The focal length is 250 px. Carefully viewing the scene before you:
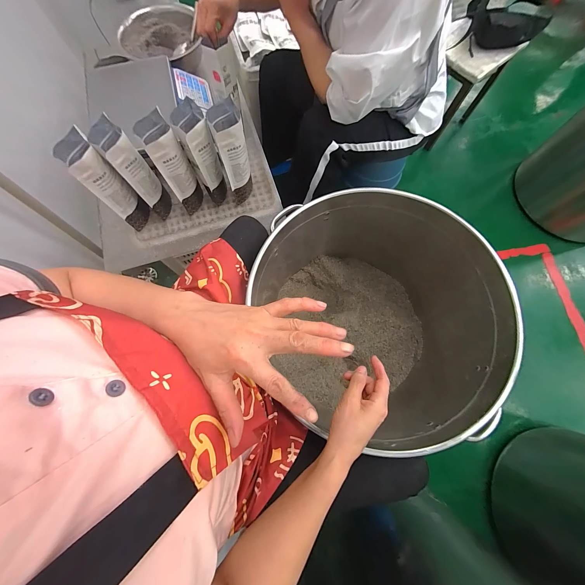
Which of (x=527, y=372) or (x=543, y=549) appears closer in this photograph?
(x=543, y=549)

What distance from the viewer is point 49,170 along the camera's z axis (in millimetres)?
767

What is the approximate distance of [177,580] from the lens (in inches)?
5.55

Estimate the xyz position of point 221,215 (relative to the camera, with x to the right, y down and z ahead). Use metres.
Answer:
(-0.195, -0.211, 0.678)

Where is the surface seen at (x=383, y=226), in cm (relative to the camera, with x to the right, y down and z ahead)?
(23.7, -17.2, 64.5)

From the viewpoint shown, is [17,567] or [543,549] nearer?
[17,567]

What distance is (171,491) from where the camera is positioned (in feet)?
0.533

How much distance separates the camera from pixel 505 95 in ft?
4.348

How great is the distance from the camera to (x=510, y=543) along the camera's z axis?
66.0 cm

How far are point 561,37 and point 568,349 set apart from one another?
1629mm

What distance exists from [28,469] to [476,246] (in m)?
0.682

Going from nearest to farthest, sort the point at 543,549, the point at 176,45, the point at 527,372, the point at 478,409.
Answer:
the point at 478,409 → the point at 543,549 → the point at 176,45 → the point at 527,372

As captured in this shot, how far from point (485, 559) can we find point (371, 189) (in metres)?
0.736

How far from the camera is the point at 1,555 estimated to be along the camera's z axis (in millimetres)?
108

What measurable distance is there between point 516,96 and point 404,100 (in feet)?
4.181

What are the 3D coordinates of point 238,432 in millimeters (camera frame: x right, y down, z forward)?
(-44, 115, 203)

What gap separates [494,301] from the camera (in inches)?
20.04

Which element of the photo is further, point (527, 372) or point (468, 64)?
point (527, 372)

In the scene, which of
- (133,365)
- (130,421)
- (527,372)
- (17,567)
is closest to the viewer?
(17,567)

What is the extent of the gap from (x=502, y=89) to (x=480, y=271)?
151.2cm

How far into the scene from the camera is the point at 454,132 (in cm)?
116.1

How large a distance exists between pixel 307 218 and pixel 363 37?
0.321m

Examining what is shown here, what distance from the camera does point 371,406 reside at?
319mm
